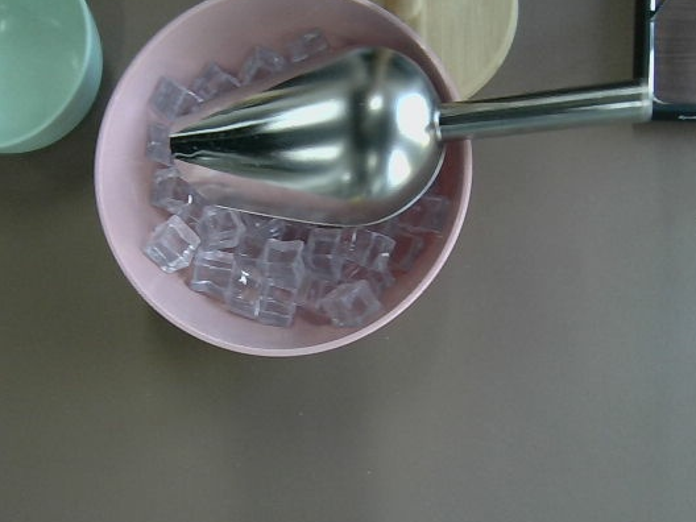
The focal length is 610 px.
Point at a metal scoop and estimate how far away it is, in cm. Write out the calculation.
Pixel: (352, 132)
Opposite edges: (382, 48), (433, 180)
Span in pixels = √((433 − 382)² + (180 − 48)²) = 142 px
Real span ≈ 6.9 cm
Distance = focal length × real span ÷ span in pixels = 610 × 6.9 ÷ 142 = 29.6 cm
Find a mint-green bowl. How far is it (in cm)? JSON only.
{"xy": [7, 62], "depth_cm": 42.6}
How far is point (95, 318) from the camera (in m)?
0.420
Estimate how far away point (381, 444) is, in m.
0.395
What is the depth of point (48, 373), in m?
0.420
